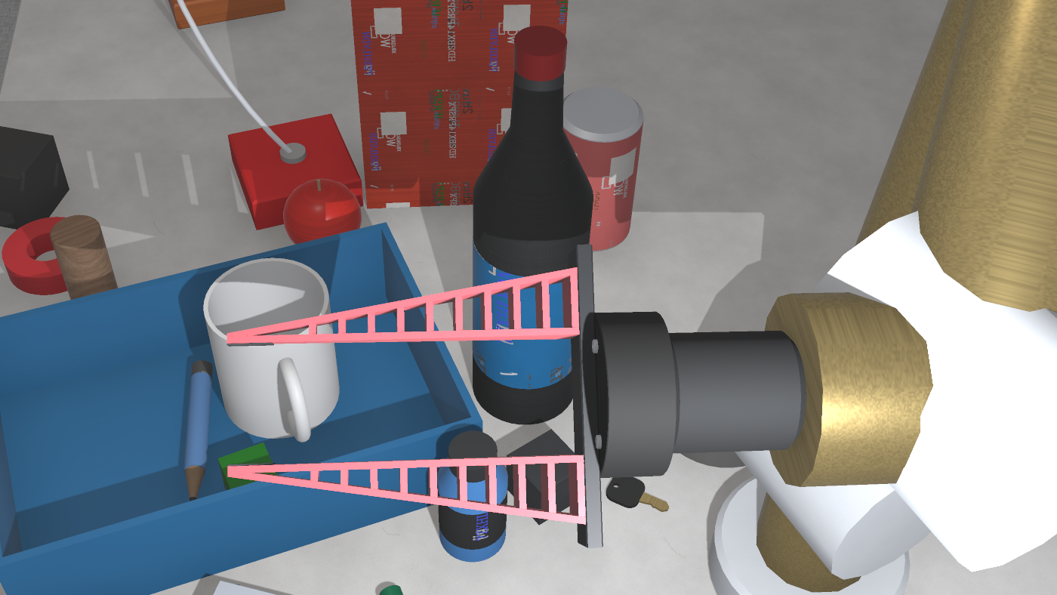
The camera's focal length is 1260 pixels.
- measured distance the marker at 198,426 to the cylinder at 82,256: 0.151 m
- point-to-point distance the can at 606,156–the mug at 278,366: 0.296 m
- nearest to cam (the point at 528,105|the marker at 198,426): the point at 528,105
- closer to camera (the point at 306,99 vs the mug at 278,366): the mug at 278,366
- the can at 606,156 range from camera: 0.953 m
